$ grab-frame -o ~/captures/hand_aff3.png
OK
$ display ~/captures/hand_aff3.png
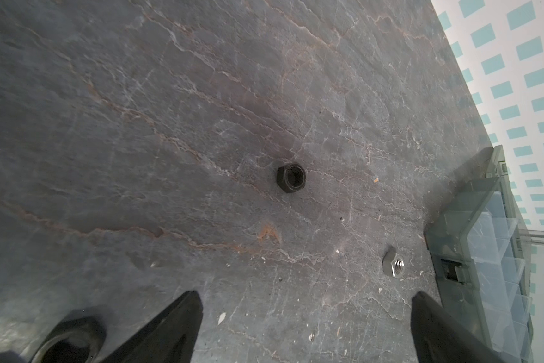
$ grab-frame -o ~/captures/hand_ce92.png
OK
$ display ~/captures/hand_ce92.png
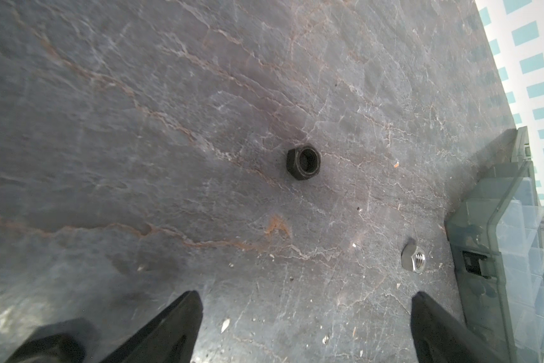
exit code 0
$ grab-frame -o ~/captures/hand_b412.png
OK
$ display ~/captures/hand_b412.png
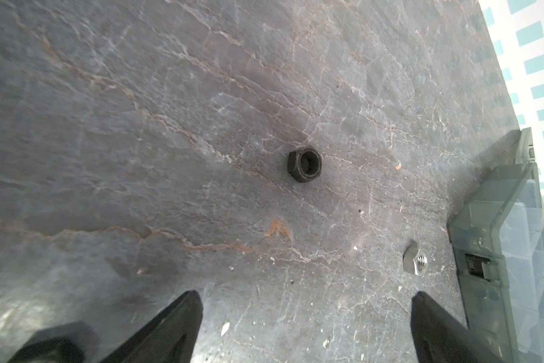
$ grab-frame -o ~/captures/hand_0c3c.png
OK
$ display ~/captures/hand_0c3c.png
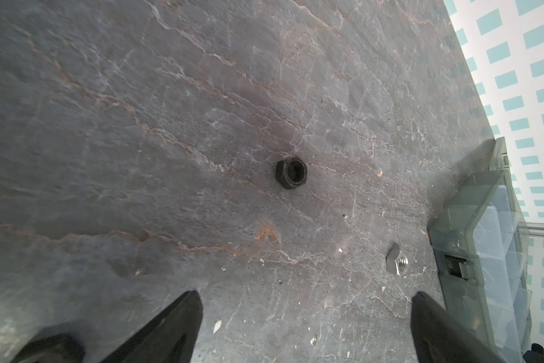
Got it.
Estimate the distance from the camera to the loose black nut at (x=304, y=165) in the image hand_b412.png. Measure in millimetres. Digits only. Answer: 143
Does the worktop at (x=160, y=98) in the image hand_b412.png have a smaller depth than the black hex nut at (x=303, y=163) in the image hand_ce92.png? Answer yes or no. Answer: yes
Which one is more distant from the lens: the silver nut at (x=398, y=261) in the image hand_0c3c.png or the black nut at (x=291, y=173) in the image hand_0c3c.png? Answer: silver nut
